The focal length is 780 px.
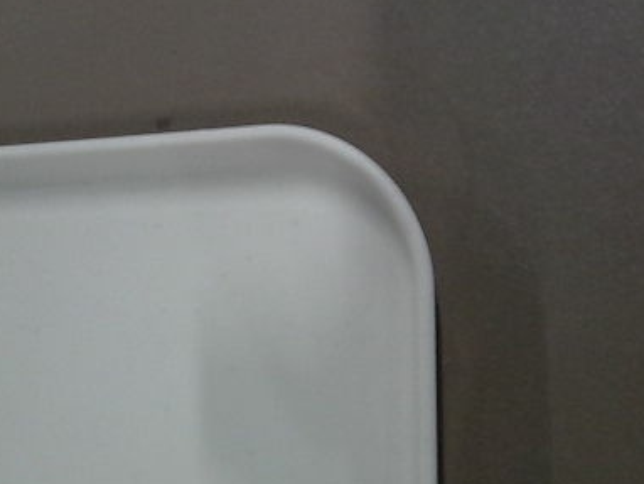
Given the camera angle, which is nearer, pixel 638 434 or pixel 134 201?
pixel 638 434

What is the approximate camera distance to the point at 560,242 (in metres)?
0.156

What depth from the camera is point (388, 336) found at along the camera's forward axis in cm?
16.4

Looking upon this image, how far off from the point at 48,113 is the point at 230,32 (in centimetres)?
5.4

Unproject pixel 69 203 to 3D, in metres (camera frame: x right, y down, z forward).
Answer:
(-0.060, -0.009, 0.191)

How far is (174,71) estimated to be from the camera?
189mm

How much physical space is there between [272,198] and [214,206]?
0.014m

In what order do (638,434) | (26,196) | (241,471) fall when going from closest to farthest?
(638,434) → (241,471) → (26,196)

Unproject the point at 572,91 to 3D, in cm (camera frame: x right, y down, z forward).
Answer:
(5.1, -3.0, 15.6)

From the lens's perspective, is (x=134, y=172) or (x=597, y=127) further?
(x=134, y=172)

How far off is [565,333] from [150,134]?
10.7 cm

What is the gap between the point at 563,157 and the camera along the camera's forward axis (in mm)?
156

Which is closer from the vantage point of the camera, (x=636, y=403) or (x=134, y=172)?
(x=636, y=403)

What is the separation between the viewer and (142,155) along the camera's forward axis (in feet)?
0.592

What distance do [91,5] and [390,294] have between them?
10.6 cm

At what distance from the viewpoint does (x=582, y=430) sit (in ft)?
0.501

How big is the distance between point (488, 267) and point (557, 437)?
1.47 inches

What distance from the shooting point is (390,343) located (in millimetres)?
163

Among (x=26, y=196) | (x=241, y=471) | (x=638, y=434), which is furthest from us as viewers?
(x=26, y=196)

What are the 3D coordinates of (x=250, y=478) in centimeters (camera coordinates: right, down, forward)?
(-1.6, 5.2, 17.0)

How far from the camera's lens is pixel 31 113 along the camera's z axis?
0.204 meters

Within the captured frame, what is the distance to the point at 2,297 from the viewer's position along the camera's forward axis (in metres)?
0.195

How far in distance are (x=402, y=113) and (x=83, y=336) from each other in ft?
0.297
